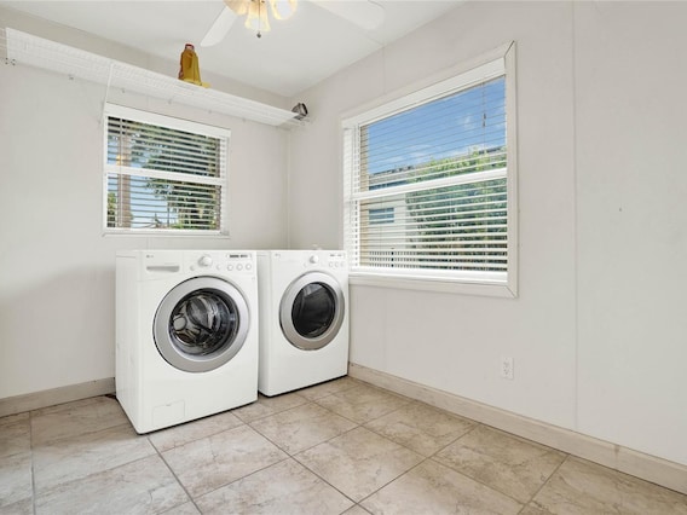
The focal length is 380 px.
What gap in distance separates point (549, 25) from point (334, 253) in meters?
1.80

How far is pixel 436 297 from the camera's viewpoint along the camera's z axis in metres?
2.26

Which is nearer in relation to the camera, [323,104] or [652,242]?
[652,242]

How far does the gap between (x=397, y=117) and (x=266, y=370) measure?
1944mm

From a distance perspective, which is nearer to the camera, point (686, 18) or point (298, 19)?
point (686, 18)

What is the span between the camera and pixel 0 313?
225cm

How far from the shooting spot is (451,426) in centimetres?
202

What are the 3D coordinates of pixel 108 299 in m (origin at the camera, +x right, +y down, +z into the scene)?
(-1.58, 0.28, 2.59)

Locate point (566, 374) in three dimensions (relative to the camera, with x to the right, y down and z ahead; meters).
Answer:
(1.05, 0.55, 1.72)

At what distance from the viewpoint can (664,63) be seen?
4.75ft

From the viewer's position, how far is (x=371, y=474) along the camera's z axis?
1.60 m

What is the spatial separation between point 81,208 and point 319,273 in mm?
1595

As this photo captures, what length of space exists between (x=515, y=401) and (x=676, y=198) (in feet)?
3.81

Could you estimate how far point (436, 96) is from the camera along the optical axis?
2332 mm

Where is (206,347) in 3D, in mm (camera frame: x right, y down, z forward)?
(-812, 535, 2263)

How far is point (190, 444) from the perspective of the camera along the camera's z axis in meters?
1.89

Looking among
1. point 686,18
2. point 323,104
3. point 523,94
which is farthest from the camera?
point 323,104

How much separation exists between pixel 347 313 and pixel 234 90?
207 centimetres

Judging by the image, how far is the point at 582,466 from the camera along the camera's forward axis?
1.61m

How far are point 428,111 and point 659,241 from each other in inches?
58.8

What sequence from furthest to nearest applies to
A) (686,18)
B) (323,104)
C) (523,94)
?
(323,104) > (523,94) > (686,18)

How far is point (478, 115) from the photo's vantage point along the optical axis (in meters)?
2.14

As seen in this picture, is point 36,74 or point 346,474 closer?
point 346,474
